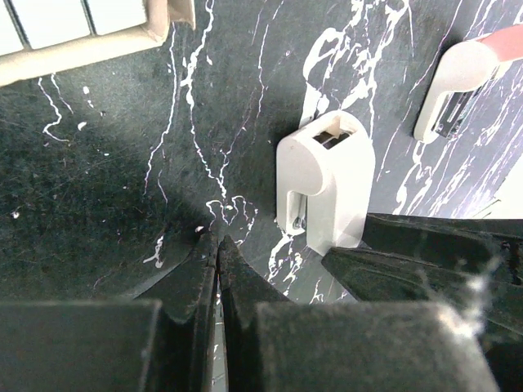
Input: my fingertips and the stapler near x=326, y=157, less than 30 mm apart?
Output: no
